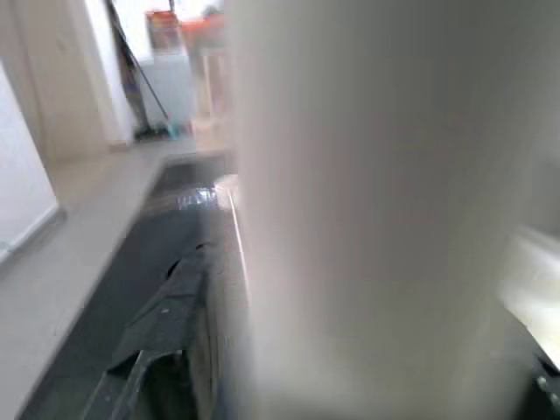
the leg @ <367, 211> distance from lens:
5.6 centimeters
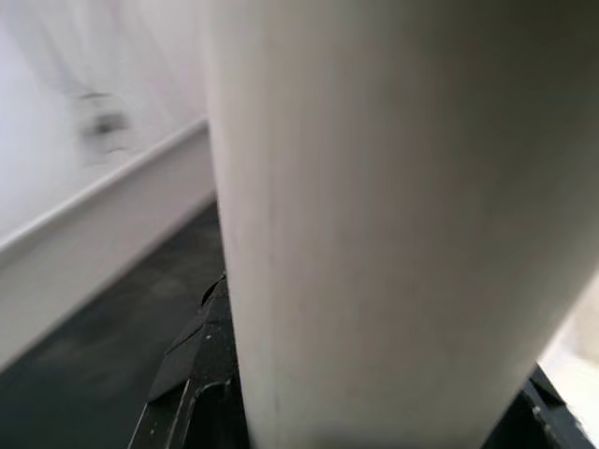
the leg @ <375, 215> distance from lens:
4.8 centimeters
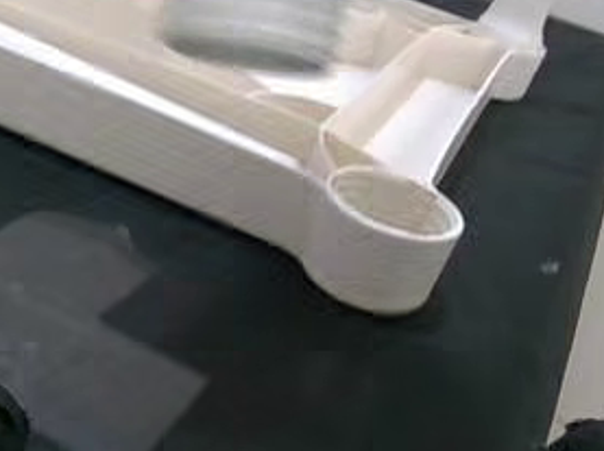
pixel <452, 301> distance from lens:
39.0 centimeters
